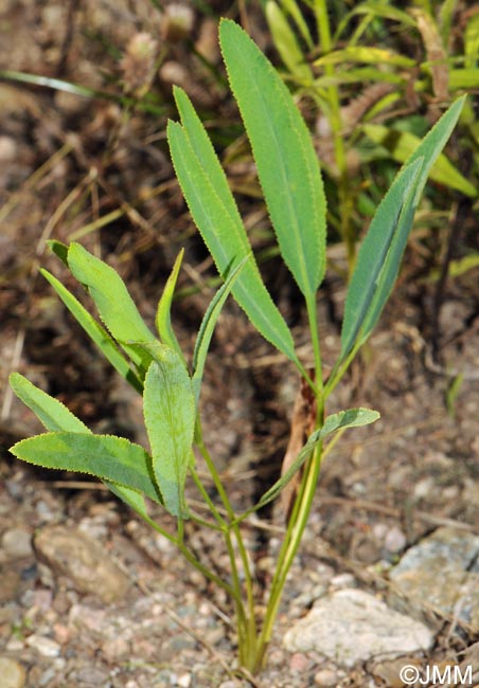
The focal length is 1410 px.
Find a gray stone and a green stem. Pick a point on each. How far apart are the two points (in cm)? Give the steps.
Gray stone: at (356, 630), depth ≈ 54.7 cm
Green stem: at (234, 528), depth ≈ 48.9 cm
Offset in the image plane ≈ 6.6 cm
Depth offset = 54.7 − 48.9 = 5.8 cm
Straight-line distance = √(offset in the image plane² + depth offset²) = √(6.6² + 5.8²) = 8.8 cm
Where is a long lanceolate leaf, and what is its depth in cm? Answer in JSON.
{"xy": [279, 156], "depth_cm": 48.4}
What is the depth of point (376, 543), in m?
0.601
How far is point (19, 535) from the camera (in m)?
0.615
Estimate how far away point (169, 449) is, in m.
0.438
